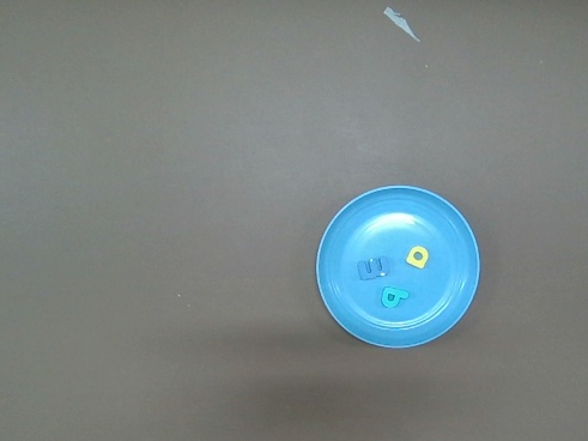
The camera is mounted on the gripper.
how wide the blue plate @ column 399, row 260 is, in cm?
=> 19.8 cm, roughly.
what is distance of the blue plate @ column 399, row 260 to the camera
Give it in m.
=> Maybe 0.581 m.
